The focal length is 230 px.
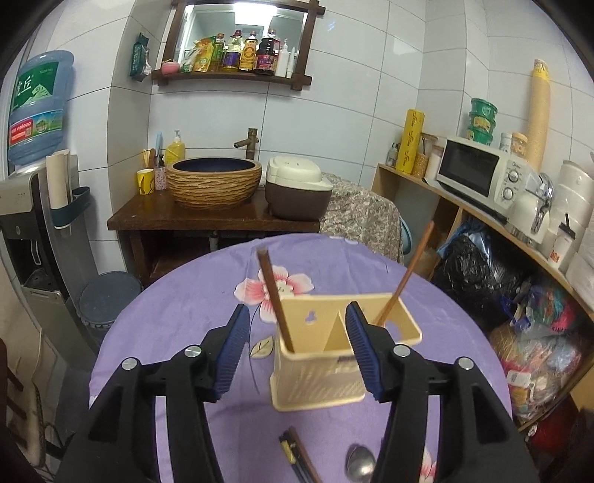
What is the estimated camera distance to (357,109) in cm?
103.7

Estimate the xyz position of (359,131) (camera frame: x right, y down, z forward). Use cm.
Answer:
(33.9, -65.1, 110.6)

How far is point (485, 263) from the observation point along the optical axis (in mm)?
585

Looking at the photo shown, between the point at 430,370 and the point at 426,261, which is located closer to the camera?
the point at 430,370

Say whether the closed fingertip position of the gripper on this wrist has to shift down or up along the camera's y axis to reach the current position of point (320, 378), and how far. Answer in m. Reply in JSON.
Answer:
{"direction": "down", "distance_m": 0.089}

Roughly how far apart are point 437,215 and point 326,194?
26.53 inches

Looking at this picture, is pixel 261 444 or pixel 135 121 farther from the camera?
pixel 135 121

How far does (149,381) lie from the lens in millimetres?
60

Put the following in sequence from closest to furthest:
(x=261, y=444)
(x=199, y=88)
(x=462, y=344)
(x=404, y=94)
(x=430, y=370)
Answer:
(x=430, y=370) → (x=261, y=444) → (x=462, y=344) → (x=199, y=88) → (x=404, y=94)

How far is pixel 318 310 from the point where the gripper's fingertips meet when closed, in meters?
0.111

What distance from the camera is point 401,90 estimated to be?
1.004 meters

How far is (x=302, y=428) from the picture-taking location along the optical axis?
22.4 centimetres

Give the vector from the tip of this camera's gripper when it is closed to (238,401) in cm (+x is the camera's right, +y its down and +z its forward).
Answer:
(-7.7, 16.4, 11.4)

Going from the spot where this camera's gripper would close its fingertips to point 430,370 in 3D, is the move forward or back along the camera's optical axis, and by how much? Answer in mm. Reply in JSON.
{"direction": "back", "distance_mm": 65}

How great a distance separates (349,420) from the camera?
239mm

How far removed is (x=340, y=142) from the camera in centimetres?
112.4

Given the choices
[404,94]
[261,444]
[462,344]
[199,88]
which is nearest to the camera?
[261,444]

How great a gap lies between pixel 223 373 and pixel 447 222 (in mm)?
1221

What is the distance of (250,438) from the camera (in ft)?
0.662

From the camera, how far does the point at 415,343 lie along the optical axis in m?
0.188

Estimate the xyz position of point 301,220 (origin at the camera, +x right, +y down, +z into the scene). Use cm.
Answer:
(1.2, -10.1, 78.1)

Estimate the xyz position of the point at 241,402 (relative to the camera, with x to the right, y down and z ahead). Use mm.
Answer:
(-74, 200, 243)

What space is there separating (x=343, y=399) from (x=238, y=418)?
5.56 inches

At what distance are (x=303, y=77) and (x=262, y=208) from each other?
0.682 metres

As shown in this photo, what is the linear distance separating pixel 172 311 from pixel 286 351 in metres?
0.281

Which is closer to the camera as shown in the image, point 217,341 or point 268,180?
point 217,341

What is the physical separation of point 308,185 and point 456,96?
0.989 metres
